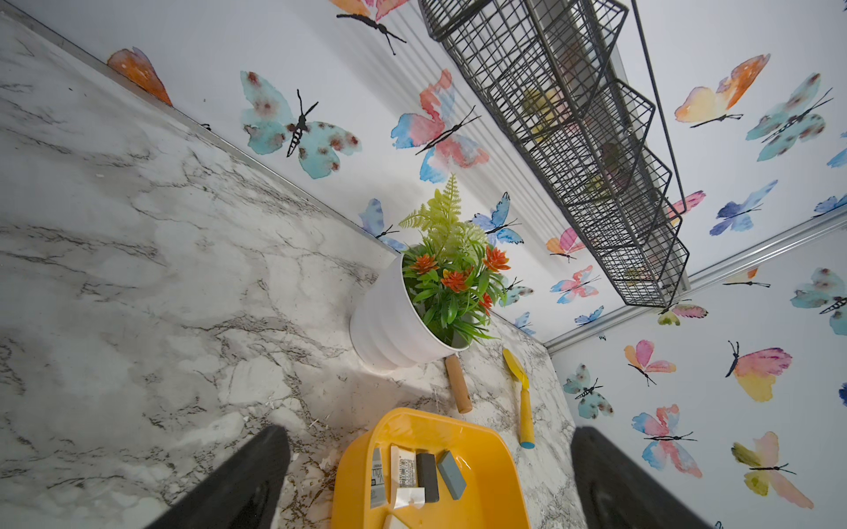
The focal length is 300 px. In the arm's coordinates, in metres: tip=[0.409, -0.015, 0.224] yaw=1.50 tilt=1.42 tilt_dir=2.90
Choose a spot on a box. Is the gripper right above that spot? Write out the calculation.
Box: pixel (498, 480)
Going straight down, the gripper lands: below the picture
Gap right in the picture ≈ 0.298 m
Gap up in the picture ≈ 0.086 m
Picture right, in the arm's axes = (cos(yaw), sin(yaw)) = (cos(1.50), sin(1.50)) = (0.071, 0.997)
Picture up, in the arm's axes = (-sin(yaw), cos(yaw)) = (-0.997, 0.071)
Move = gap right · picture right + gap up · picture up = 0.298 · (0.071, 0.997) + 0.086 · (-0.997, 0.071) = (-0.065, 0.303) m
New position = tip + move = (0.409, -0.015) + (-0.065, 0.303) = (0.344, 0.288) m
Distance to move = √((-0.065)² + 0.303²) = 0.310 m
Lined up (within 0.02 m)? 0.310 ≥ 0.02, so no
